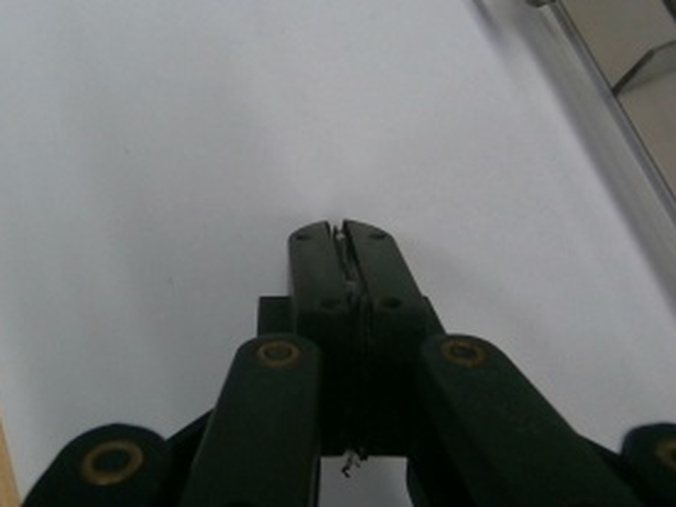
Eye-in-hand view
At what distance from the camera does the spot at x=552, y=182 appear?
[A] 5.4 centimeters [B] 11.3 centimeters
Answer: B
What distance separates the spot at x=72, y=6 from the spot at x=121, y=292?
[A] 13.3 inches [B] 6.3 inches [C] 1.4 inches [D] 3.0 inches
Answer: D
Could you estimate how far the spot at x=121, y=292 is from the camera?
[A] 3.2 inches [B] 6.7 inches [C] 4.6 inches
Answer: C
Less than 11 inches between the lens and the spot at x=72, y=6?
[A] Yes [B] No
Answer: A
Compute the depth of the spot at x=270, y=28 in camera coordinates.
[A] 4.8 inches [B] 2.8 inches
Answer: A
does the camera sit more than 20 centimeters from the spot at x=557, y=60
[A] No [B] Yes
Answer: A
